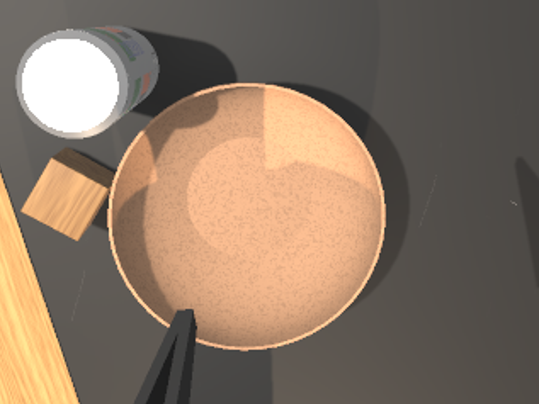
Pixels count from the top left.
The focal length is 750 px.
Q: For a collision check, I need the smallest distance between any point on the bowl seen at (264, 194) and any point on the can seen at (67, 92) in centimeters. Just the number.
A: 1.3
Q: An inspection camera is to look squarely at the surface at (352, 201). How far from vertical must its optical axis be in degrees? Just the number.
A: 47
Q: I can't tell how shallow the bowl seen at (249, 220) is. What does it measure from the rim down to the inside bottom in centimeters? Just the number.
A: 5.7
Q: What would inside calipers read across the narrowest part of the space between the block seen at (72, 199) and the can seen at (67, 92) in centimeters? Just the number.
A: 3.7
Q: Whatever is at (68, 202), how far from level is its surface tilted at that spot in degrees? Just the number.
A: 0
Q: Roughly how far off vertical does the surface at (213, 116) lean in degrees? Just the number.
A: 50
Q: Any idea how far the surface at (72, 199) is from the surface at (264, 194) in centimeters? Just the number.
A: 12.5
